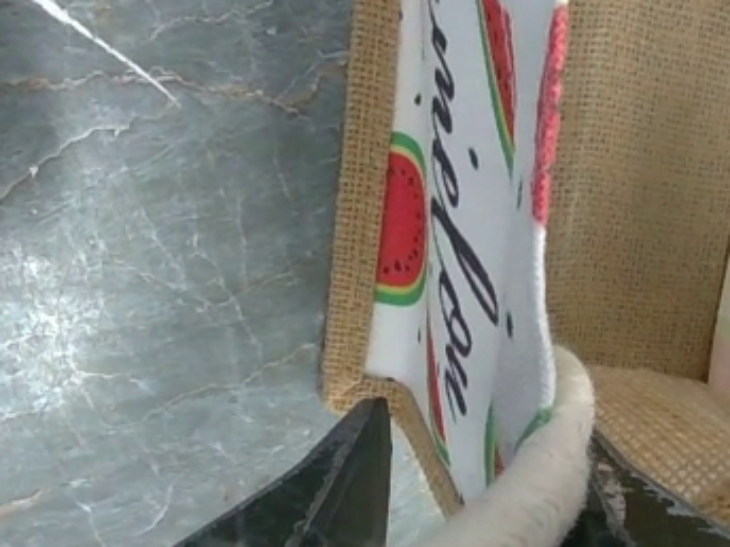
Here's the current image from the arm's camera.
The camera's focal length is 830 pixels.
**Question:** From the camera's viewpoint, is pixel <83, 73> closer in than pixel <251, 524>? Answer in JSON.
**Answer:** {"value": false}

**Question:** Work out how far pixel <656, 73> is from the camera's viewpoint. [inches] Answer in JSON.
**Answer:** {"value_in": 9.3}

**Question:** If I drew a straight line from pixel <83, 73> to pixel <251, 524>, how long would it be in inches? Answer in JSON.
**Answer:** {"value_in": 6.2}

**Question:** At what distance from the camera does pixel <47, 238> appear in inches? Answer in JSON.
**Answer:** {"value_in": 8.8}

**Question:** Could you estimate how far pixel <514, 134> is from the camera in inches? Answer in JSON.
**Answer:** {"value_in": 4.6}

